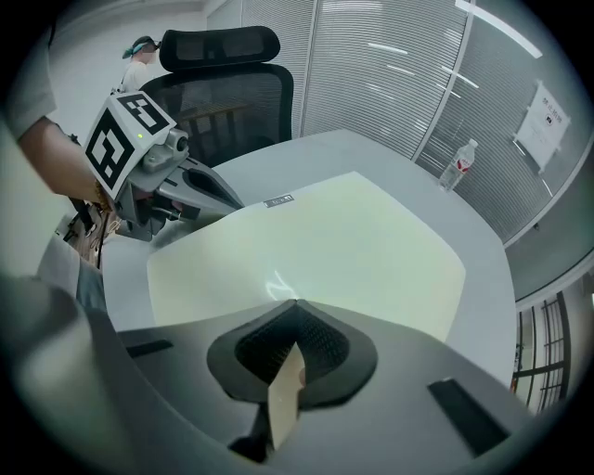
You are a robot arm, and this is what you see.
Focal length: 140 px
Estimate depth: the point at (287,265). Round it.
14 centimeters
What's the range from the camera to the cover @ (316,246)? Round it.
15 centimeters
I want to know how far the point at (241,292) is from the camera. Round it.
13 centimeters
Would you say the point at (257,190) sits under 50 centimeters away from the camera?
Yes
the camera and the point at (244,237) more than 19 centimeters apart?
No
